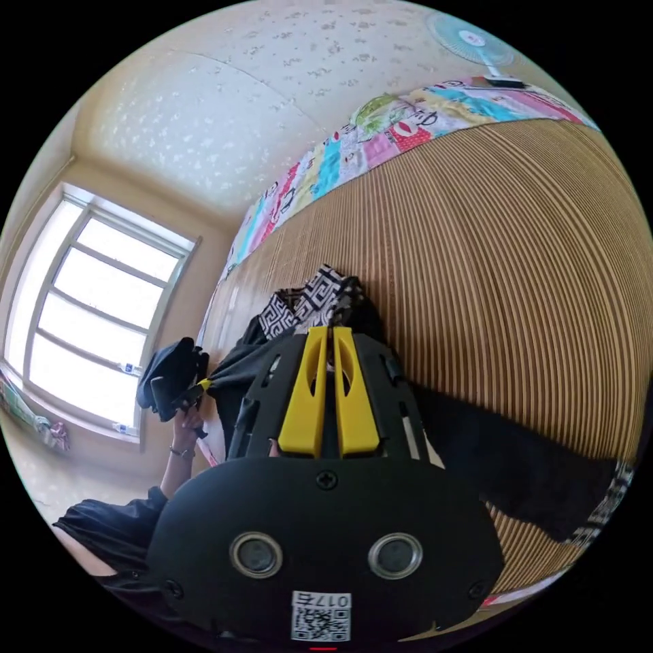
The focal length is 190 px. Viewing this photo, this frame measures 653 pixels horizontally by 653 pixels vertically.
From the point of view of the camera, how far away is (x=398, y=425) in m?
0.063

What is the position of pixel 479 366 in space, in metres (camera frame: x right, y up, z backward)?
(0.155, -0.034, -0.153)

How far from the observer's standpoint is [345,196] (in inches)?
16.84

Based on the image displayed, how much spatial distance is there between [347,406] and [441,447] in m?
0.148

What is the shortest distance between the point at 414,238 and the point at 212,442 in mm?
759

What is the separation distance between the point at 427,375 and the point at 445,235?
7.75 inches

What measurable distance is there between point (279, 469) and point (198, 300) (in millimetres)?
1714

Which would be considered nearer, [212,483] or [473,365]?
[212,483]

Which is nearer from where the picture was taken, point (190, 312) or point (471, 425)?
point (471, 425)

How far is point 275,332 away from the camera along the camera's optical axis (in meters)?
0.381

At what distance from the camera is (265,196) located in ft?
3.667

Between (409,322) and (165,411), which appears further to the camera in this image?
(165,411)

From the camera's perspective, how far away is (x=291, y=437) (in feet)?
0.199

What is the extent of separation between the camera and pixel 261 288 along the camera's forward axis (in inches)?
22.54

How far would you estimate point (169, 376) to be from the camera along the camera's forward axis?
60.7cm

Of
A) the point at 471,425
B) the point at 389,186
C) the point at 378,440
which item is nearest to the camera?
the point at 378,440

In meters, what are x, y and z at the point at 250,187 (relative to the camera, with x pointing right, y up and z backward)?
(-0.587, 1.127, -1.165)

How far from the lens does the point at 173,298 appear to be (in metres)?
1.242

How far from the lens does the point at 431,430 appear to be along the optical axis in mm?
155

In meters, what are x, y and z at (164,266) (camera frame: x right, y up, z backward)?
(-1.518, 0.611, -1.343)

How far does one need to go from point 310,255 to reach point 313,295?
0.483 feet

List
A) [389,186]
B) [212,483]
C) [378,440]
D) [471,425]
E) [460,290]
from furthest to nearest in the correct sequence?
[389,186]
[460,290]
[471,425]
[378,440]
[212,483]

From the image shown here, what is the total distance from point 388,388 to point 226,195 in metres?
1.843
